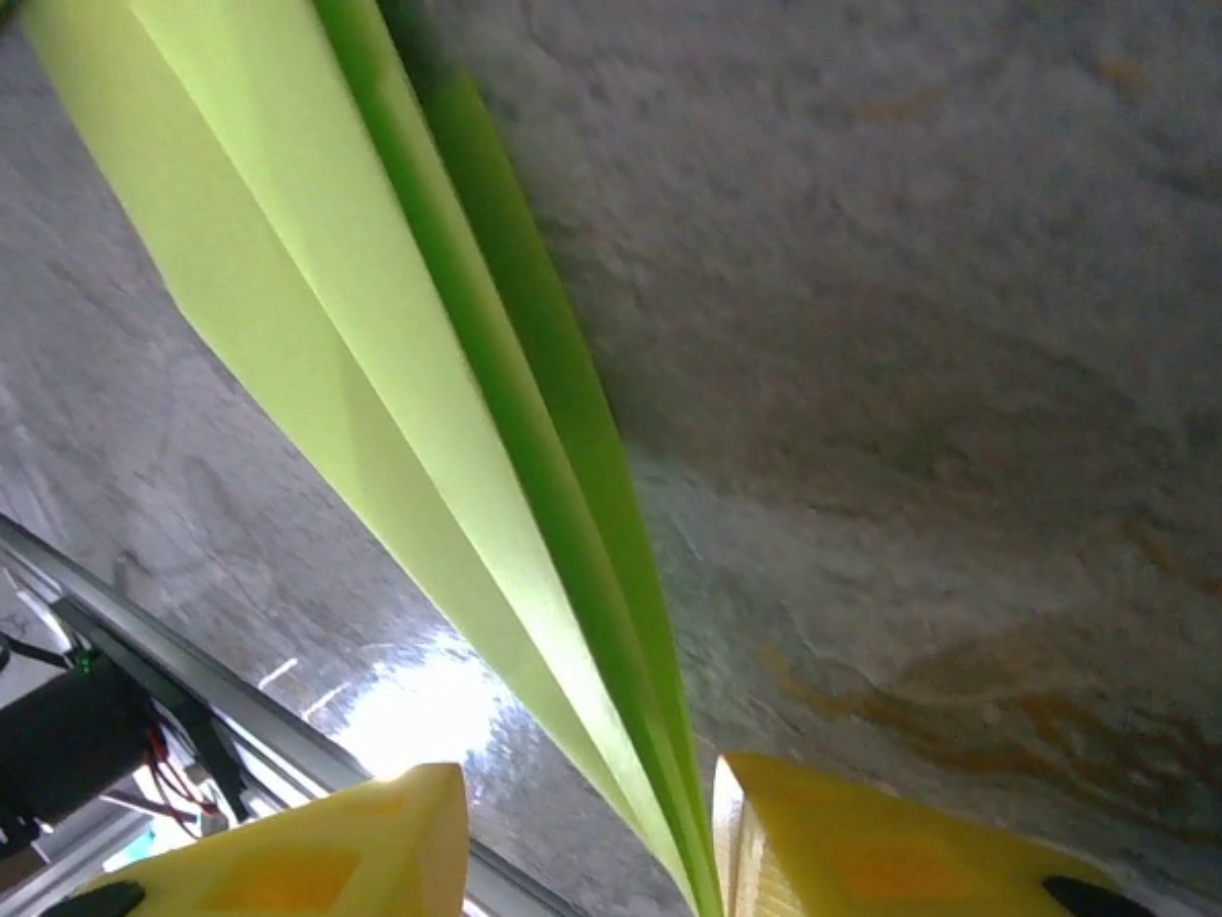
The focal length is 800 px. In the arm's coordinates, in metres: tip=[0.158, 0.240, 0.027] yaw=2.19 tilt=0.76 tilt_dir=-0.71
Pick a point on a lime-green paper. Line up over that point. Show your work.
Lime-green paper: at (413, 353)
Spot straight below the gripper: (676, 713)
Offset right in the image: about -0.027 m
Offset up in the image: about 0.046 m
Image right, in the arm's axes = (cos(yaw), sin(yaw)) = (cos(2.19), sin(2.19)) = (-0.580, 0.814)
Image up, in the arm's axes = (-sin(yaw), cos(yaw)) = (-0.814, -0.580)
Move = offset right * image right + offset up * image up = -0.027 * (-0.580, 0.814) + 0.046 * (-0.814, -0.580) = (-0.022, -0.049) m
New position = tip + move = (0.158, 0.240) + (-0.022, -0.049) = (0.136, 0.191) m
Length of the move = sqrt((-0.022)^2 + (-0.049)^2) = 0.054 m
Lined up before moving (within 0.02 m)? 0.054 >= 0.02, so no
